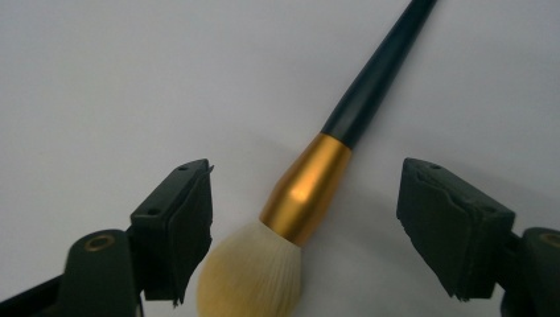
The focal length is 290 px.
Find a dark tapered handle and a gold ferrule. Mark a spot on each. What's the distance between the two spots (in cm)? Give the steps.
Dark tapered handle: pixel (350, 116), depth ~ 13.1 cm
Gold ferrule: pixel (295, 210), depth ~ 12.7 cm
Difference in the image plane ~ 4.9 cm
Depth difference = 13.1 - 12.7 = 0.4 cm
Total distance = sqrt(difference in the image plane**2 + depth difference**2) = sqrt(4.9**2 + 0.4**2) = 4.9 cm
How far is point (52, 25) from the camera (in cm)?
21.4
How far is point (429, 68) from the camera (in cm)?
13.7
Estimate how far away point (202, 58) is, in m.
0.173
